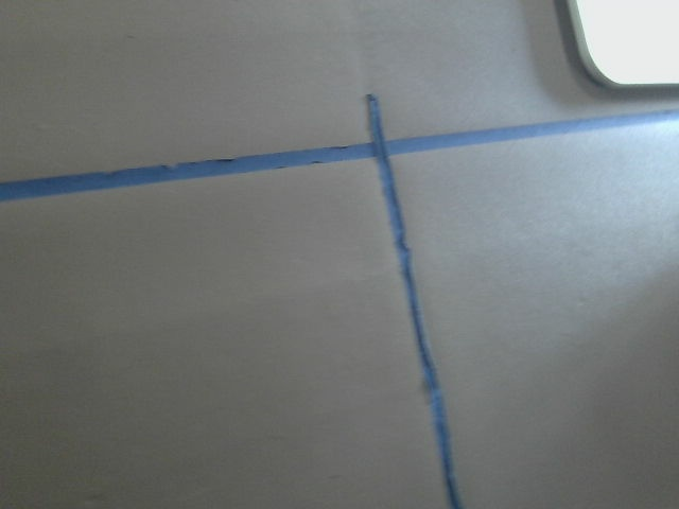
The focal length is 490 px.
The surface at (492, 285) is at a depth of 344 millimeters.
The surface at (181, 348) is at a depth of 253 millimeters.
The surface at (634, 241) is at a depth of 415 millimeters.
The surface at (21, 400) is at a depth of 227 millimeters.
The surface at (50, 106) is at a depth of 240 millimeters.
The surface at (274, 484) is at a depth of 264 millimeters.
